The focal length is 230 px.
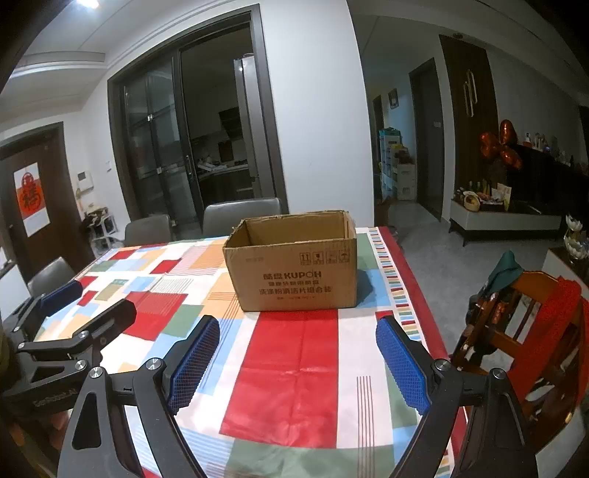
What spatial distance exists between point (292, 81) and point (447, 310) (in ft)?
5.937

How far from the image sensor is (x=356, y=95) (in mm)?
1152

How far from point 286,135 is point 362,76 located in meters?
0.662

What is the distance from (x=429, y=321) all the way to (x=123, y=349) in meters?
0.644

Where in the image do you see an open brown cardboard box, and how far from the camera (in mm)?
(294, 266), 390 mm

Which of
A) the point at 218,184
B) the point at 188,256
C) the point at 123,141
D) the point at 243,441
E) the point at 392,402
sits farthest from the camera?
the point at 218,184

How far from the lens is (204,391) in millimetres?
292

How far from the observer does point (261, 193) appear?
5.948 feet

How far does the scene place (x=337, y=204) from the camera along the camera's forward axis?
5.034ft

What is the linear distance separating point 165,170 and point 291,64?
1332 mm

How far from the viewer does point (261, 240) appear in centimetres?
53.4

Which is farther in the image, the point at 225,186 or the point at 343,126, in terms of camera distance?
the point at 225,186

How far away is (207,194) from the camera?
353.9cm

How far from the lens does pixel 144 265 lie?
0.736m

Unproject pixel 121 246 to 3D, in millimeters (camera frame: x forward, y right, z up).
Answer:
(1674, -1666, 68)

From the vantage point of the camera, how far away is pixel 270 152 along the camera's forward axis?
4.605ft

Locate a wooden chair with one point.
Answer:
[523, 324]

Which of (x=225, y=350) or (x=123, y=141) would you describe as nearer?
(x=225, y=350)

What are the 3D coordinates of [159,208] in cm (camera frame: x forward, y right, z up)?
(181.9, -130.1, 42.0)
